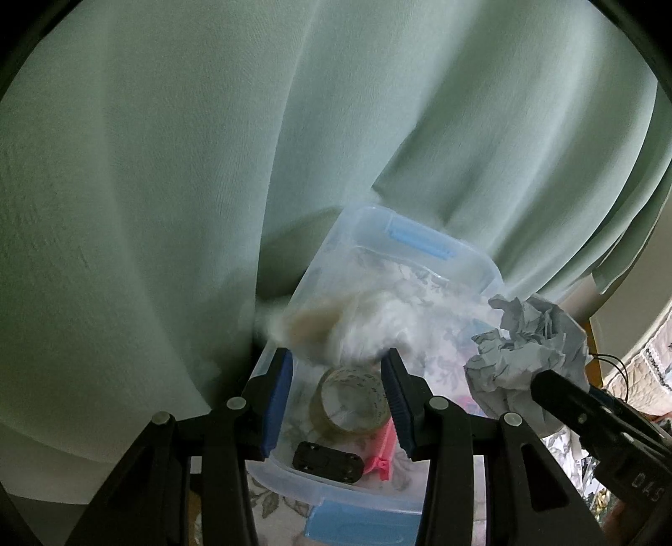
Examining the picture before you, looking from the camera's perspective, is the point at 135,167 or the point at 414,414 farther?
the point at 135,167

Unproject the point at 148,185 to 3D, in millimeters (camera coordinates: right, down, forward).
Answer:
(-111, -61, 115)

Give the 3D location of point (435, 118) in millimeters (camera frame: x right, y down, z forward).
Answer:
(149, -251, 300)

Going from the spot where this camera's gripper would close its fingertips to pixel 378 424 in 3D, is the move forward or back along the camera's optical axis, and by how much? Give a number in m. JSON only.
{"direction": "forward", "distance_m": 0.085}

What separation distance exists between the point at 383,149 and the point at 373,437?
0.384m

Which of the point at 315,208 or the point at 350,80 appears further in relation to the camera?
the point at 315,208

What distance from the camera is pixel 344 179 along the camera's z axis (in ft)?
1.109

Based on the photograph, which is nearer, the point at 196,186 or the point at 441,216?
the point at 196,186

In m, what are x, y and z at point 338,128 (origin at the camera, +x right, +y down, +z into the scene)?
(0.005, -0.196, 0.274)

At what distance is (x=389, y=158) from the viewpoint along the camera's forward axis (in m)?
0.355

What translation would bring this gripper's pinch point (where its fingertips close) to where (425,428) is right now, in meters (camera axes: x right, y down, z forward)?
(0.029, 0.010, -0.061)

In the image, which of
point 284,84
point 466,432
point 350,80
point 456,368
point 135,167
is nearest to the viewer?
point 466,432

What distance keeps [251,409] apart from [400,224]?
28.4 centimetres

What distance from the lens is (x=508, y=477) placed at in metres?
0.042

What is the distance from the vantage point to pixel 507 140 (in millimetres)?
256

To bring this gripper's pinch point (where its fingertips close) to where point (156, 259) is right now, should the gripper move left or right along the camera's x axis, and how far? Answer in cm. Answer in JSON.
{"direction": "left", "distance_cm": 12.6}

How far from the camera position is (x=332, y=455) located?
232 mm

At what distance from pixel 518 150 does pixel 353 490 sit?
42.6cm

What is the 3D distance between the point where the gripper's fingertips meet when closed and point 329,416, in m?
0.120

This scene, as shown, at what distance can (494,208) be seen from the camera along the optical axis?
0.348 metres

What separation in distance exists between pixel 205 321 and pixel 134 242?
0.135 m

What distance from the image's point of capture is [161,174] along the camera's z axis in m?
0.119

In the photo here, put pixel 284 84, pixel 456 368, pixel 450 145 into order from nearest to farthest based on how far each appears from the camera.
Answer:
1. pixel 284 84
2. pixel 450 145
3. pixel 456 368

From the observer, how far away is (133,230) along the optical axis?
0.118 metres

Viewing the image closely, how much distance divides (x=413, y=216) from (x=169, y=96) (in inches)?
16.41

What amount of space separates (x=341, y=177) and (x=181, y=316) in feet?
0.869

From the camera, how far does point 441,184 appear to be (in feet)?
1.192
